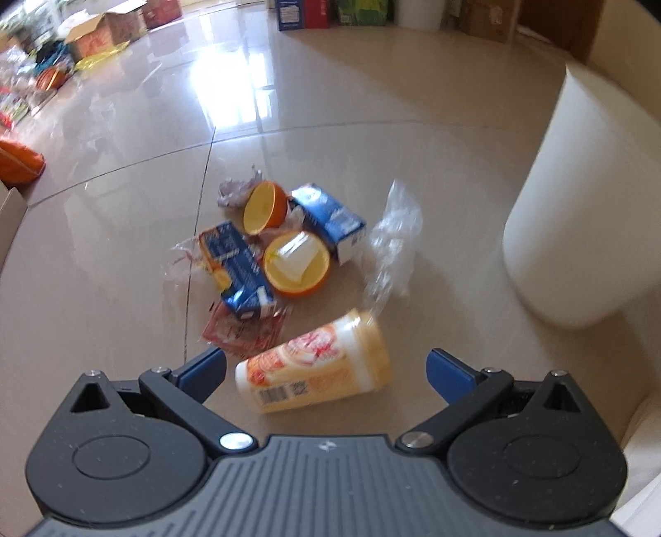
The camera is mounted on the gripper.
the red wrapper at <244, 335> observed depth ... 13.3 in
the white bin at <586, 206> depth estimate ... 7.8 in
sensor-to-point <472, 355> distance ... 12.7 in
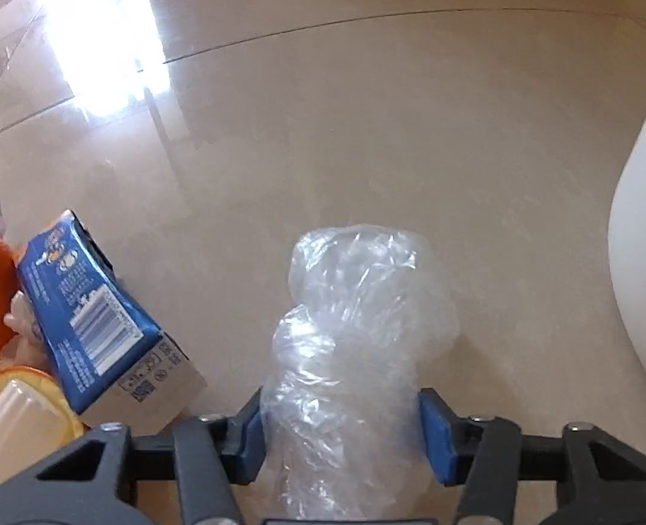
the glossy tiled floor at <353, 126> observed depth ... 11.3 in
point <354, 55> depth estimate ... 13.6 in
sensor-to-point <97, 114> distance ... 13.0 in
